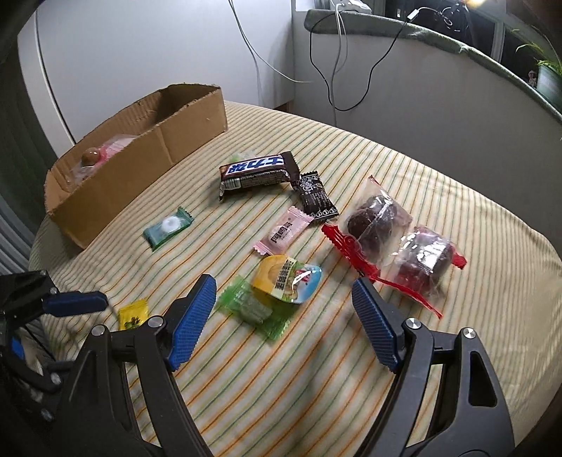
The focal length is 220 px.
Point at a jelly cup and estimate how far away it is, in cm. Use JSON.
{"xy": [290, 276], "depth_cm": 12.8}
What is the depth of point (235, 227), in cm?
17.3
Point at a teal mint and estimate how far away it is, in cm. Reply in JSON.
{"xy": [169, 227], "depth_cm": 17.0}
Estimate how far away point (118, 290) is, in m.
0.13
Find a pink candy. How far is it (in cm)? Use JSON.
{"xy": [285, 234], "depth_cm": 16.1}
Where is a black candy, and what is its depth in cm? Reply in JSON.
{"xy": [316, 197], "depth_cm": 17.8}
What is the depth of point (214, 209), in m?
0.19
